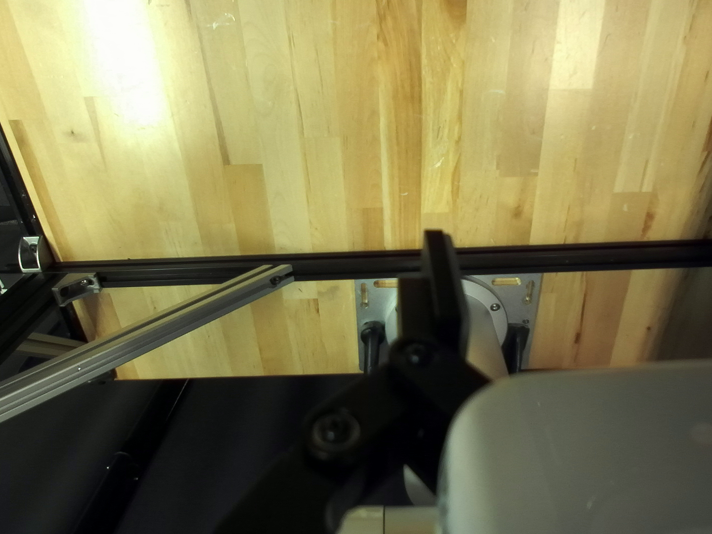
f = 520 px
(1) I need the actual distance from the silver brace at [134, 334] to the black rail at [207, 266], not the on-screen one.
A: 189 millimeters
B: 119 millimeters
Solution: B: 119 millimeters
(2) Could you estimate how far the black rail at [207, 266] is from the camera?
A: 518 millimeters
B: 1173 millimeters
C: 779 millimeters
Solution: A: 518 millimeters
(3) Along the viewing direction, how far away is the silver brace at [134, 334]?
A: 203 millimeters
B: 848 millimeters
C: 414 millimeters
Solution: C: 414 millimeters
(4) Which has the larger distance to the camera, the point at [456, 306] or the point at [330, 513]?
A: the point at [456, 306]
B: the point at [330, 513]
Solution: A: the point at [456, 306]
(5) If I'm looking through this camera, how far away is the point at [219, 396]?
A: 438 millimeters
B: 886 millimeters
C: 3626 millimeters
D: 1792 millimeters
Solution: B: 886 millimeters
